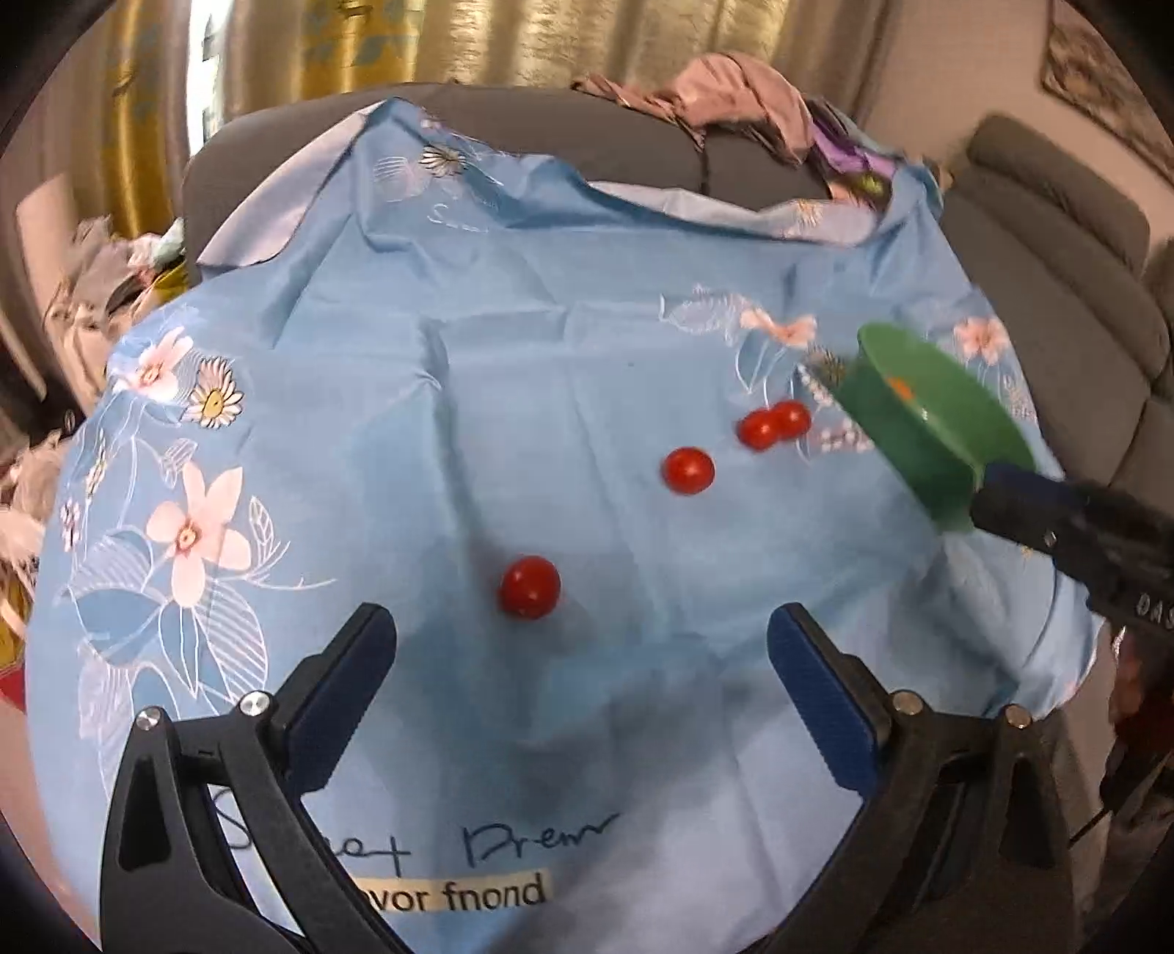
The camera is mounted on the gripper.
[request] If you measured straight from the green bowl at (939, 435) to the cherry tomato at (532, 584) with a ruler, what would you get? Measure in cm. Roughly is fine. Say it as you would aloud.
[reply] twenty-six centimetres
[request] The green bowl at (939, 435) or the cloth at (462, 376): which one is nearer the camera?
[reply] the green bowl
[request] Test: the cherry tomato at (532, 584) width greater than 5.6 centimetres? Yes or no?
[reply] no
